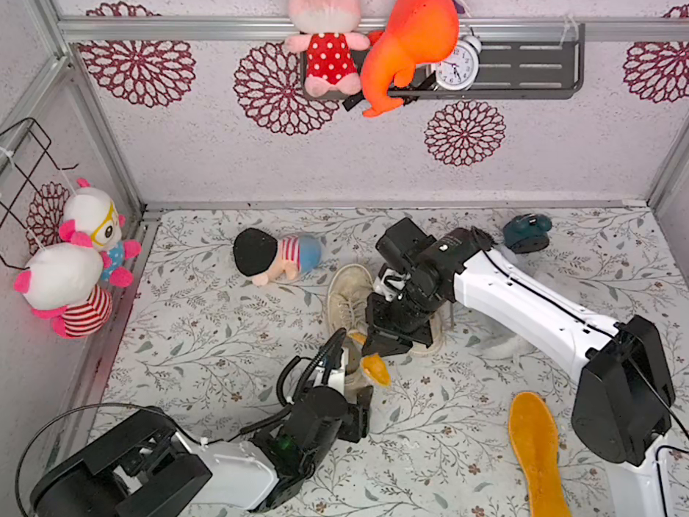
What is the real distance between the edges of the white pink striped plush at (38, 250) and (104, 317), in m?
0.156
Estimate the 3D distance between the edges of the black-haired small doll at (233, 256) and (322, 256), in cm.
17.3
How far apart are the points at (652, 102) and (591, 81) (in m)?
0.140
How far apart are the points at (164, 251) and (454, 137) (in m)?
0.656
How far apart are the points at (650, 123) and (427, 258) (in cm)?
74.4
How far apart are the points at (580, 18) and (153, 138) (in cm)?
85.7
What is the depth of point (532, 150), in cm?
117.7
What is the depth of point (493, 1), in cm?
93.2
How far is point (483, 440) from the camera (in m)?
0.897
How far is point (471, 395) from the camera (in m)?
0.952
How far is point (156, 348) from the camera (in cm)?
100.7
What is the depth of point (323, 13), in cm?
84.4
